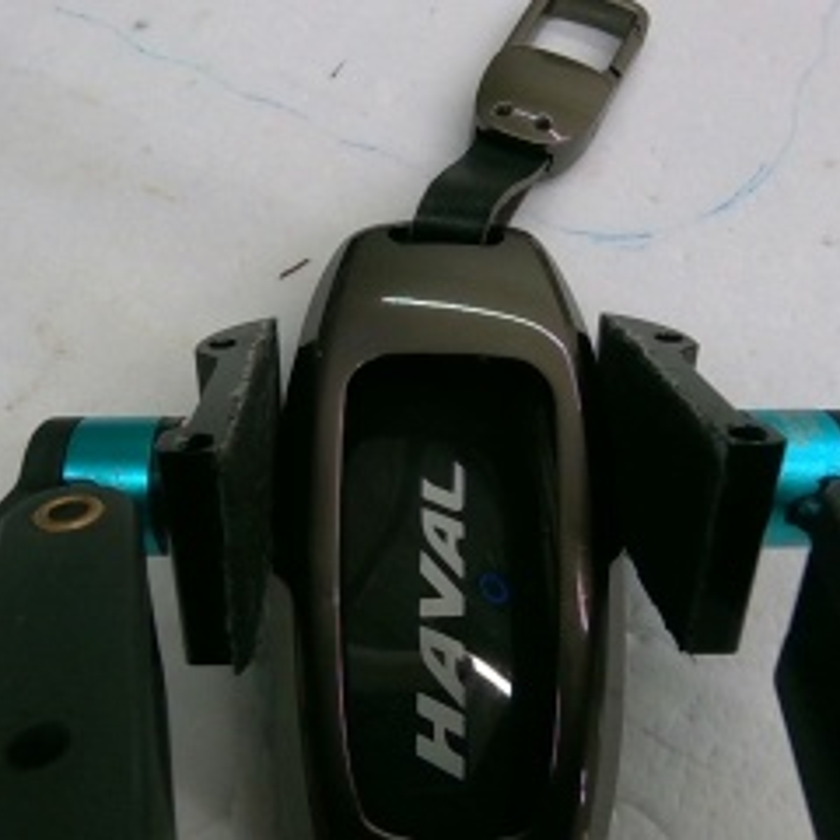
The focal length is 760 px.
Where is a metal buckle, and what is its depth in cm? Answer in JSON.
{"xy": [544, 96], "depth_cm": 12.4}
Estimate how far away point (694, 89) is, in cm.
13.3
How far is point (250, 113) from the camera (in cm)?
13.0
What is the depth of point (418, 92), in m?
0.13
